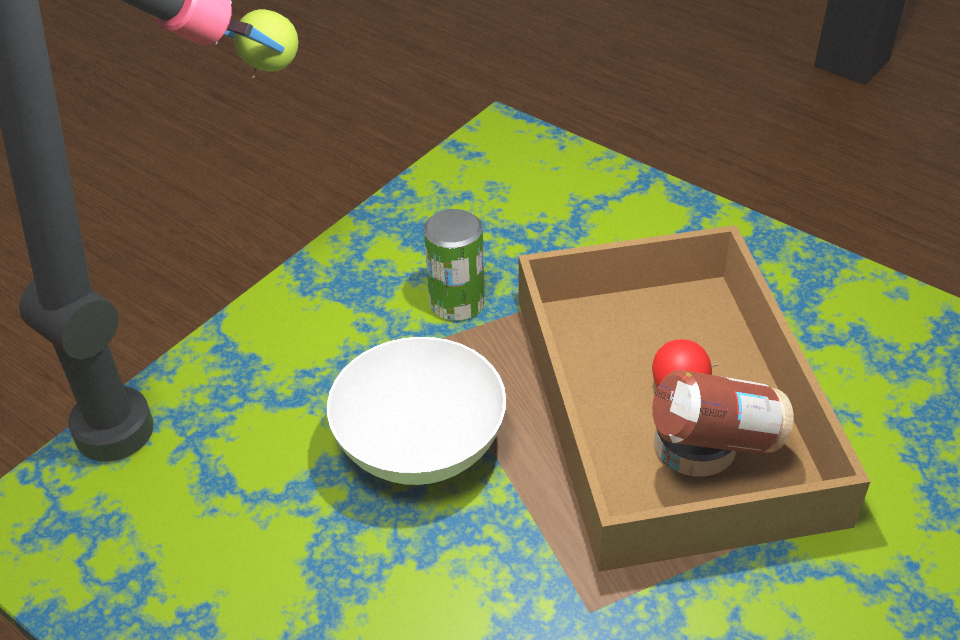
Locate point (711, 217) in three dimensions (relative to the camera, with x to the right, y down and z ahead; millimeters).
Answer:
(297, -131, 1481)

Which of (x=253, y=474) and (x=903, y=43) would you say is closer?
(x=253, y=474)

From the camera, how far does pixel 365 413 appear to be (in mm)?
1237

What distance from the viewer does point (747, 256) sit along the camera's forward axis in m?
1.315

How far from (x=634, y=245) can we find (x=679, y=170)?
4.742 feet

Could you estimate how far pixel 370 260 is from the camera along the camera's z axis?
4.721 feet

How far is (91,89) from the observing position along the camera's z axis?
3028mm

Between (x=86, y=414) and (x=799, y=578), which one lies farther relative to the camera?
(x=86, y=414)

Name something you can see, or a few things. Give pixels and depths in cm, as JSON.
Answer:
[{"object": "can", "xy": [455, 264], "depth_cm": 129.2}]

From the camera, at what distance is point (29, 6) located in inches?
36.01

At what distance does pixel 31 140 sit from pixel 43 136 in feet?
0.034

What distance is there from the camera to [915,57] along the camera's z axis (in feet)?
9.966

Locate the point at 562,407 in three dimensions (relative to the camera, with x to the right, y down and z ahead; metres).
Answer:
(0.084, 0.089, 1.181)

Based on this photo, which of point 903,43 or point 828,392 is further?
point 903,43

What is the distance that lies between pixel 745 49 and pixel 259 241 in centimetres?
141.3

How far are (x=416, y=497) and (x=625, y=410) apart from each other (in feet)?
0.814

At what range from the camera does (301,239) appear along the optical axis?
2583 millimetres

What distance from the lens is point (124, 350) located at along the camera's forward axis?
2.352m
